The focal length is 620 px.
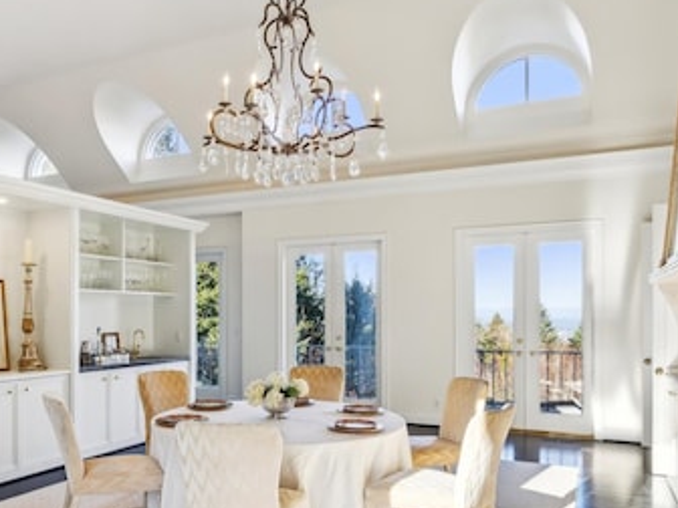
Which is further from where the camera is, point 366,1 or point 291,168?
point 366,1

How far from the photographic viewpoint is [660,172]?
6.48 metres

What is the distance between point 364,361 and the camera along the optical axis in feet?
24.7

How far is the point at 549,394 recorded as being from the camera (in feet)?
22.3

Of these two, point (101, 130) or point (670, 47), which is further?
point (101, 130)

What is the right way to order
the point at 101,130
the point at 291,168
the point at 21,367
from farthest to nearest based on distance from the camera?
the point at 101,130 > the point at 21,367 > the point at 291,168

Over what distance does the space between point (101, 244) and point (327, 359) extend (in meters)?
3.12

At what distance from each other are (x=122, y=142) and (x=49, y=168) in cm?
180

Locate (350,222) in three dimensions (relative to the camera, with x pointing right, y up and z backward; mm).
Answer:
(98, 359, -7619)

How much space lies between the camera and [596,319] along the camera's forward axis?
21.7 feet

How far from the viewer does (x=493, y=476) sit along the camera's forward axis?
3276mm

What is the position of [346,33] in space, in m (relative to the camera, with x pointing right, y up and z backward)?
(0.03, 2.07, -6.12)

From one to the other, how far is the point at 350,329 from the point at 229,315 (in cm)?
178

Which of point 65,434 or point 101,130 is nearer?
point 65,434

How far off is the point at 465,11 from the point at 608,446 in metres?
4.27

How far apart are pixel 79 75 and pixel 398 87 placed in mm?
3584

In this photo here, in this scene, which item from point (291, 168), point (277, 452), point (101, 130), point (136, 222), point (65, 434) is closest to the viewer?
point (277, 452)

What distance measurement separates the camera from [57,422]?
3030 mm

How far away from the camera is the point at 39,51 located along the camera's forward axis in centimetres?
616

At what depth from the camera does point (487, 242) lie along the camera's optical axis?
7.13 m

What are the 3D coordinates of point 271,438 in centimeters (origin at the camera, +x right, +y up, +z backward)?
(-28, -75, -244)

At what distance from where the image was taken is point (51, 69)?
667 cm

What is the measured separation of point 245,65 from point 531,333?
4140mm
